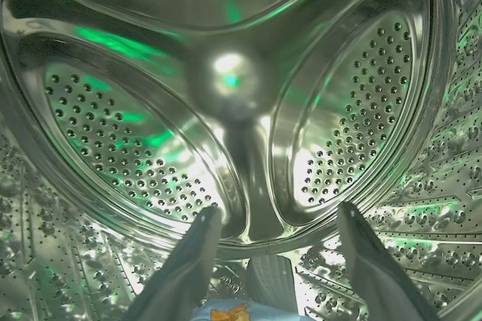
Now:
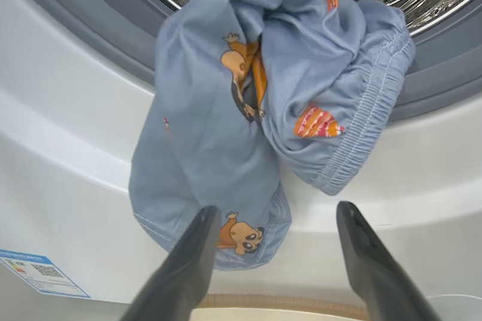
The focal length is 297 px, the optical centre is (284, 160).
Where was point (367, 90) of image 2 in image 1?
out of view
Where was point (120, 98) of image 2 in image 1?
out of view
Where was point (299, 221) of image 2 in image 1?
out of view
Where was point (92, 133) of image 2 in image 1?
out of view
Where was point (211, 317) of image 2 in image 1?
out of view
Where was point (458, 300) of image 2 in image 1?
out of view
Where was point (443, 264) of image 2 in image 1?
out of view
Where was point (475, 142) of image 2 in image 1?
out of view
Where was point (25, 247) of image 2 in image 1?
out of view
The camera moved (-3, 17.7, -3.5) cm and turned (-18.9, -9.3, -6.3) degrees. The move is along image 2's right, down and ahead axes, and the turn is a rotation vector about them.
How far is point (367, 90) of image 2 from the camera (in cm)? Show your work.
Same point in image 1: out of view, so can't triangulate
Depth by eye ≈ 13.1 cm
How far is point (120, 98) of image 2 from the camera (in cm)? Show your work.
Same point in image 1: out of view, so can't triangulate
Depth by eye ≈ 16.6 cm
